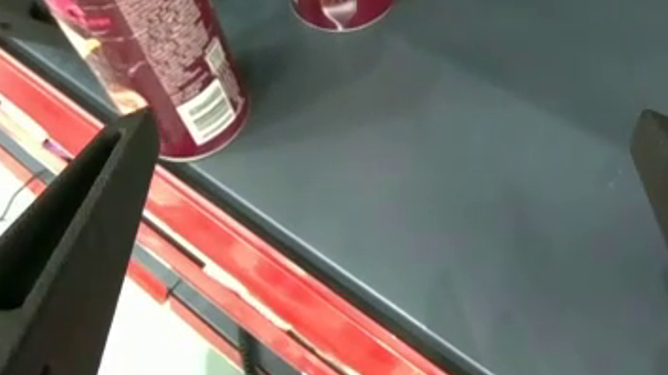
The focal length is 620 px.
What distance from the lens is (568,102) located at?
0.312m

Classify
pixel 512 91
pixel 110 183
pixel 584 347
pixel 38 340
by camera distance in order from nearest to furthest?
pixel 38 340, pixel 110 183, pixel 584 347, pixel 512 91

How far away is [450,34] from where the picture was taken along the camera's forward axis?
342mm

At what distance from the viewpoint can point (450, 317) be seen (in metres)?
0.265

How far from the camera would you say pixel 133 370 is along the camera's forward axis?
3.981ft

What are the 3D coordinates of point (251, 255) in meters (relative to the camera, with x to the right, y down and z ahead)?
(-0.040, 0.033, 0.306)

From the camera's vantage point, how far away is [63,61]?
0.367 meters

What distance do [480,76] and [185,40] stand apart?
15.7 centimetres

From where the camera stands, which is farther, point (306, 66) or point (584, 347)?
point (306, 66)

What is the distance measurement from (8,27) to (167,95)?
17.0 cm

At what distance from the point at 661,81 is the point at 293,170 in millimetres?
196

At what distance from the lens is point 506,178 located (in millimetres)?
295

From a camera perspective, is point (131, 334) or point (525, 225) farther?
point (131, 334)

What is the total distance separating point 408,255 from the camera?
28.1 centimetres

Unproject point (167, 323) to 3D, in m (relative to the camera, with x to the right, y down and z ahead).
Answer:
(-0.330, 0.269, 1.246)

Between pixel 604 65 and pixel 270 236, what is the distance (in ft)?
0.646

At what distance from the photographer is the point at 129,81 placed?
25.9cm

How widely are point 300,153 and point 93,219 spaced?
22.4 cm

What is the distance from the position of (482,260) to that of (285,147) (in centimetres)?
11.3

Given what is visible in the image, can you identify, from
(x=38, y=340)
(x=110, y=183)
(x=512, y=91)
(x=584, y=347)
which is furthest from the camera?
(x=512, y=91)

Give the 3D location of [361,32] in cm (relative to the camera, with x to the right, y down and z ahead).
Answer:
(1.6, -8.9, 34.9)

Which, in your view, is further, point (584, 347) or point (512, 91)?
point (512, 91)

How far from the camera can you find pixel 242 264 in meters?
0.311
